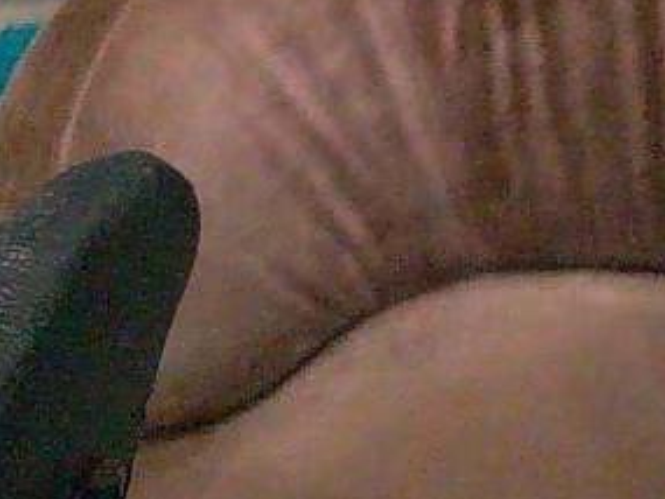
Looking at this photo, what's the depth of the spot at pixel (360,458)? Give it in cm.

60.8 centimetres

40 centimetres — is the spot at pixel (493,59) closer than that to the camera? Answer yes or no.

no

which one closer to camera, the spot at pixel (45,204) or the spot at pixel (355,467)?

the spot at pixel (45,204)

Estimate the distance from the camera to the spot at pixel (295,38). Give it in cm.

63.4 centimetres

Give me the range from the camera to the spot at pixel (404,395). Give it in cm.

64.6 centimetres

